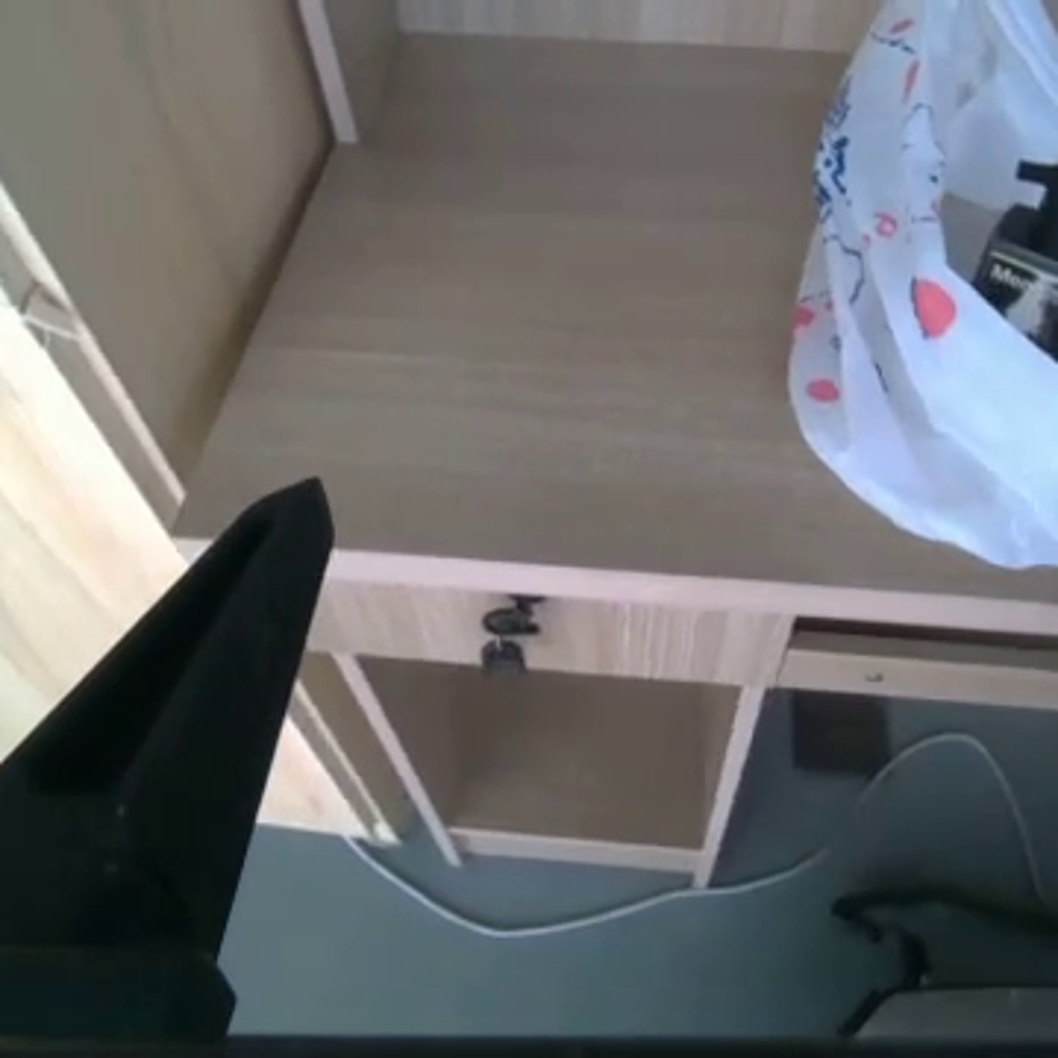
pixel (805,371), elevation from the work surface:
3.7 cm
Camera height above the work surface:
39.2 cm
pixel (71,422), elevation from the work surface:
3.3 cm
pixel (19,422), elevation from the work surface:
2.8 cm
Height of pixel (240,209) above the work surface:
3.6 cm
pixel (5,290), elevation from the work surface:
11.6 cm
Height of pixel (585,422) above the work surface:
0.0 cm
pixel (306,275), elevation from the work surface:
0.0 cm
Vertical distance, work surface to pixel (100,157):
12.6 cm
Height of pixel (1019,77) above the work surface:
7.3 cm
